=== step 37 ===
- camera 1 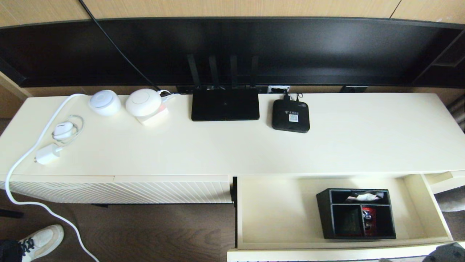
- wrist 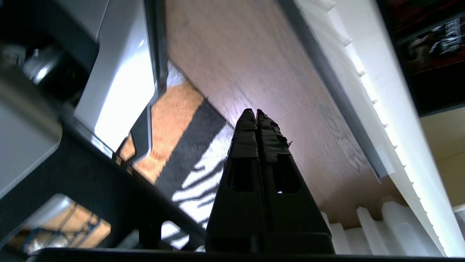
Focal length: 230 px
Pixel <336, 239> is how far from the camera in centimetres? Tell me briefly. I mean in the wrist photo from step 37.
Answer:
Roughly 77.7 cm from the viewpoint.
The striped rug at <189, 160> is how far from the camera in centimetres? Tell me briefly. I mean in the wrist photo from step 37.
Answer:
The depth is 70.6 cm.
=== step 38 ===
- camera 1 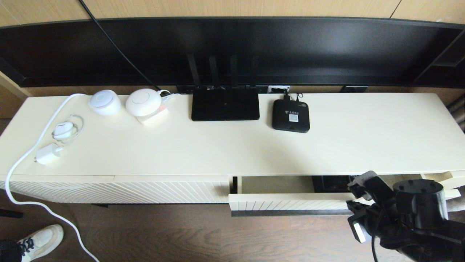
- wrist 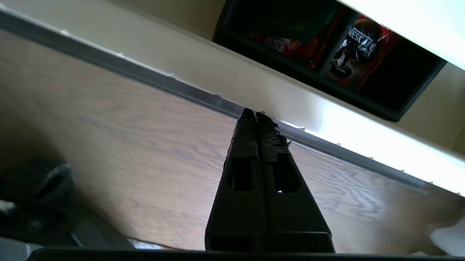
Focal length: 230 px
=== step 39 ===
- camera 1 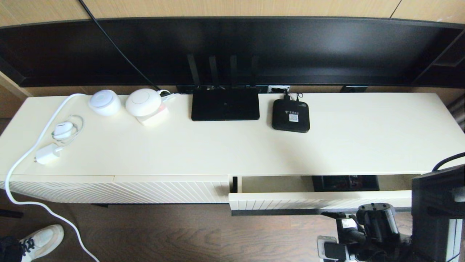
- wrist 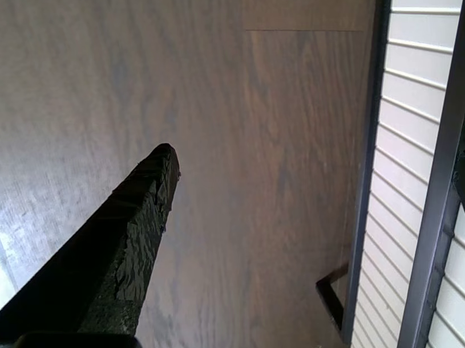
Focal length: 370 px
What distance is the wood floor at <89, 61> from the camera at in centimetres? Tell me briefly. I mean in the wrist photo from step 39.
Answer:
The depth is 34.6 cm.
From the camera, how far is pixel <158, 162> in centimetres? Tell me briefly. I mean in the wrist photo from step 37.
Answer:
71.7 cm.
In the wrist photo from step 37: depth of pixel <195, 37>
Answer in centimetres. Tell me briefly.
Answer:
Looks like 51.4 cm.
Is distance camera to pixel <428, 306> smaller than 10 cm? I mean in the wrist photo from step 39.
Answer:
no
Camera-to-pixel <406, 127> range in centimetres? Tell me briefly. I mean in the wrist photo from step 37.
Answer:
15.2 cm or so.
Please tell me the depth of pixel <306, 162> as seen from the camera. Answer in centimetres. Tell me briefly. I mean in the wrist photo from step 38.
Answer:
Around 57.1 cm.
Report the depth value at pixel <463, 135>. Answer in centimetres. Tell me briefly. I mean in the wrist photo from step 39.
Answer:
17.2 cm from the camera.
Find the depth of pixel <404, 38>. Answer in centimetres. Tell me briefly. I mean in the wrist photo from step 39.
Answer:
Depth: 24.1 cm.
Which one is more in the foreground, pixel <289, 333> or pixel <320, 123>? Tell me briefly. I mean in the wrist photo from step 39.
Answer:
Pixel <320, 123> sits closer.
